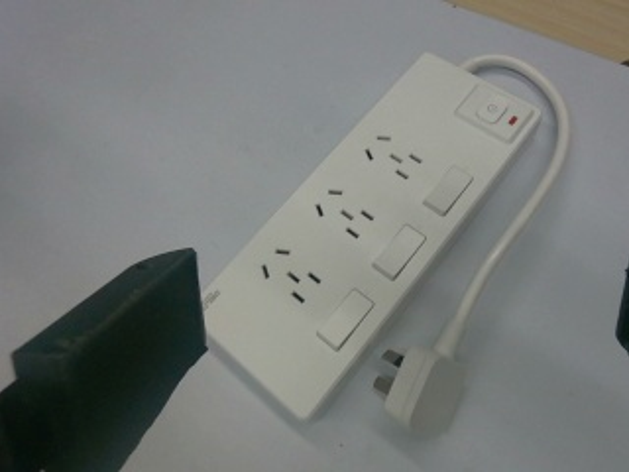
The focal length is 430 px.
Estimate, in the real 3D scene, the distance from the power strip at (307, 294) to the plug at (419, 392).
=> 7.3 centimetres
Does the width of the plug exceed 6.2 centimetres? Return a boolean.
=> false
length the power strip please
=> 21.1 centimetres
